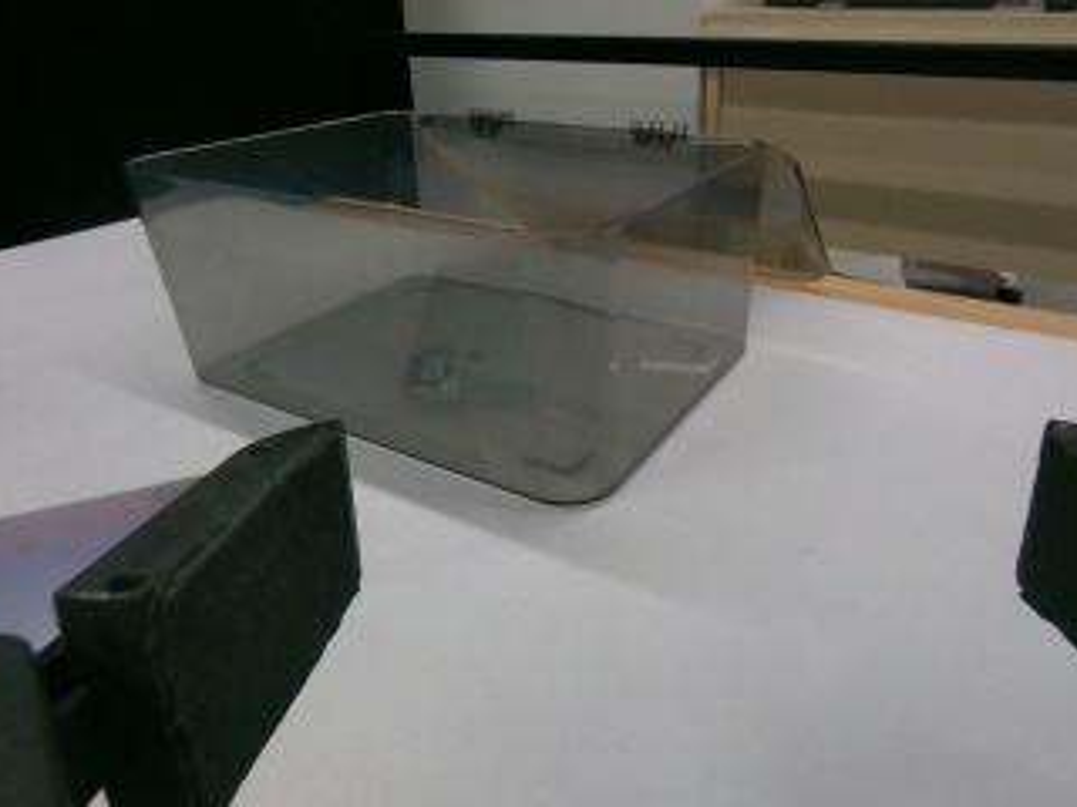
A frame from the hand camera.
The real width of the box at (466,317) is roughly 25cm.
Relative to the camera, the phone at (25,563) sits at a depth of 23cm.
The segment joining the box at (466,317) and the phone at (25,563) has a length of 16cm.
